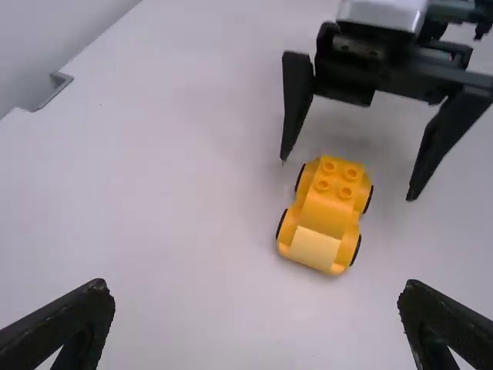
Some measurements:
**How much does the yellow plastic toy car measure along its longest side, in cm? Answer in JSON.**
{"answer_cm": 8.0}

**Is the yellow plastic toy car's width under 2 cm? Answer in JSON.**
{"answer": false}

